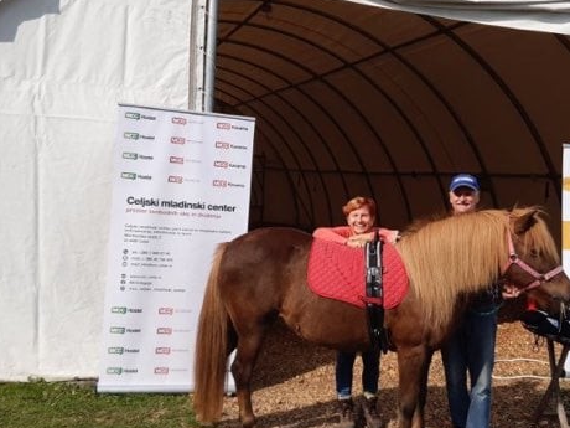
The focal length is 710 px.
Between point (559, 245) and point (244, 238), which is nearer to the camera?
point (244, 238)

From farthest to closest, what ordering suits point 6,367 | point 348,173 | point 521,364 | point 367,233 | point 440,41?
point 348,173, point 440,41, point 521,364, point 6,367, point 367,233

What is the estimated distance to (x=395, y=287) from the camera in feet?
14.5

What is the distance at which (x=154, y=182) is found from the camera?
577cm

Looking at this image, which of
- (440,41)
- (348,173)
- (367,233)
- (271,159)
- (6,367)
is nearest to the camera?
(367,233)

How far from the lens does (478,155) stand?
33.7ft

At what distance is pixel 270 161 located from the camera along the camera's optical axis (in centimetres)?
1755

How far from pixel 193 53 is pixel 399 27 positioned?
3.67m

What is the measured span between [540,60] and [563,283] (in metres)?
4.89

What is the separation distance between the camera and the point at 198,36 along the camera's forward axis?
6088 millimetres

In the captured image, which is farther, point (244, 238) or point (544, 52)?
point (544, 52)

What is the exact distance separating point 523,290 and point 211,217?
104 inches

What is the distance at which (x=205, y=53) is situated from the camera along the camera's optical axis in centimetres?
608

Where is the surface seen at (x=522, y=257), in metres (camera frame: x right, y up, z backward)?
(1.46, -0.27, -4.28)

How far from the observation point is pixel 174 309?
580cm

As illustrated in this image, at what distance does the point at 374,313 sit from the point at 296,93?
9457 millimetres

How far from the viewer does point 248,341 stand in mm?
4936

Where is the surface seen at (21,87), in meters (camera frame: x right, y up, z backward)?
(-2.07, 0.99, -5.83)

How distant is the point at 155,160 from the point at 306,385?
238 centimetres

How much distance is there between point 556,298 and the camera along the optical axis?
14.0 feet

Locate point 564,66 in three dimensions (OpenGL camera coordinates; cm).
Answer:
(330, 174, -822)

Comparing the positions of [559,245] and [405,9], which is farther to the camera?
[559,245]

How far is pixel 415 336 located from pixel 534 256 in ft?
2.92
